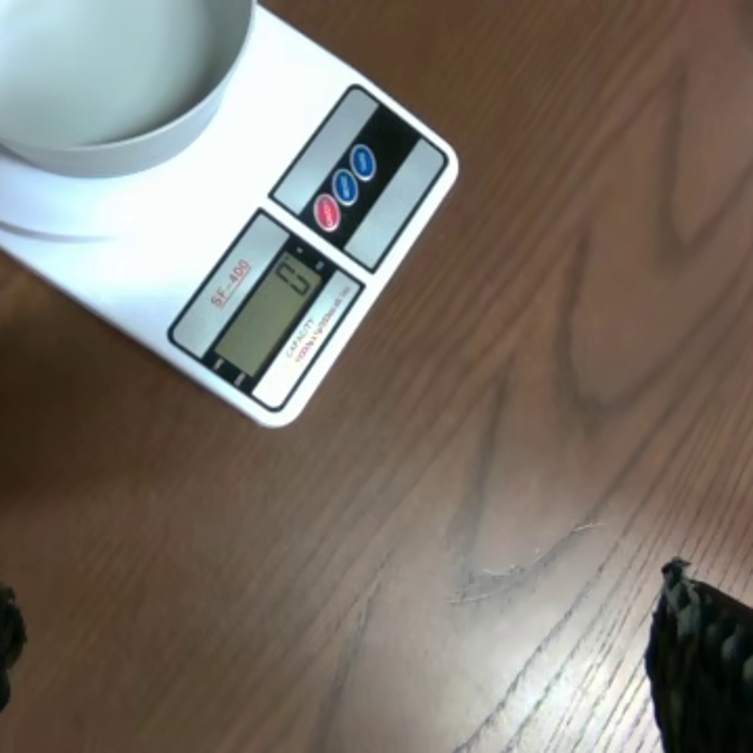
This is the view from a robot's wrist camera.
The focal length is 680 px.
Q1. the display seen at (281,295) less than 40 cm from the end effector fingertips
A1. Yes

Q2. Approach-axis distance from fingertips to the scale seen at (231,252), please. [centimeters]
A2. 20.2 cm

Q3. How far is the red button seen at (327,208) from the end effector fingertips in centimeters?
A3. 22.3 cm

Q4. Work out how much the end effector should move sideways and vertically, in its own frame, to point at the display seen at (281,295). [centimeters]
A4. 2.5 cm left, then 2.2 cm down

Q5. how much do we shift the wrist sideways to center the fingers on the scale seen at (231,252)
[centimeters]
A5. 4.5 cm left

